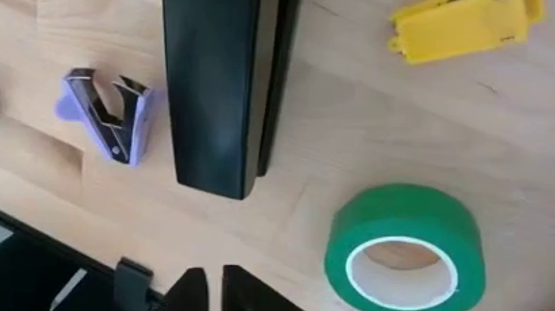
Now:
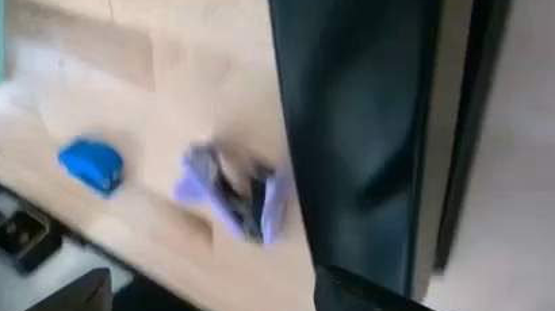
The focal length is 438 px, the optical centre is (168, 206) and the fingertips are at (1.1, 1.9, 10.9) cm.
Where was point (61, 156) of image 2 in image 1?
out of view
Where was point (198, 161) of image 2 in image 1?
[79, 80]
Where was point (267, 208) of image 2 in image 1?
[136, 125]
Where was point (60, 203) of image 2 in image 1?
out of view
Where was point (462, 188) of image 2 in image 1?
[277, 107]
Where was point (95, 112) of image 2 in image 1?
out of view
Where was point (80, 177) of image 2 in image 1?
out of view
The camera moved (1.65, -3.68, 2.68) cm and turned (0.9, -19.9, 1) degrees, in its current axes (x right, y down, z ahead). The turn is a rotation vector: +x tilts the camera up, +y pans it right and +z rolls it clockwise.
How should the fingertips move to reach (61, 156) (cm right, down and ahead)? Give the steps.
Same point in image 1: out of view, so can't triangulate
Depth: about 25.8 cm
Right of the camera = (x - centre x) * depth / focal length = (61 - 168) * 25.8 / 438 = -6.3 cm
Down from the camera = (y - centre y) * depth / focal length = (156 - 206) * 25.8 / 438 = -2.9 cm
Offset = (right, down, depth) - fingertips = (-6.3, -2.9, 25.8) - (1.1, 1.9, 10.9) = (-7.4, -4.8, 14.9) cm
If I closed now, would that point be between the fingertips? no
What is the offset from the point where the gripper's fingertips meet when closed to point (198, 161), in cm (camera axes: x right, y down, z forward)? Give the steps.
Same point in image 1: (79, 80)
Lens distortion: small
Corrected for the turn = (79, 80) rotated by (-0.9, 19.9, -1) degrees = (231, 89)
Disparity in y = 89 - 161 = -72 px
Pixels from centre = 89 - 206 = -117 px
Depth = (focal length * move down - pixels from centre * move ahead) / disparity = (438 * (-3.68) - (-117) * 2.68) / (-72) = (-1611.84 - (-313.56)) / (-72) = -1298.28 / (-72) = 18.0 cm
Right of the camera = (x - centre x) * depth / focal length = (198 - 168) * 18.0 / 438 = 1.2 cm
Down from the camera = (y - centre y) * depth / focal length = (161 - 206) * 18.0 / 438 = -1.8 cm
Offset = (right, down, depth) - fingertips = (1.2, -1.8, 18.0) - (1.1, 1.9, 10.9) = (0.1, -3.7, 7.1) cm
If I closed now, would that point be between the fingertips? no
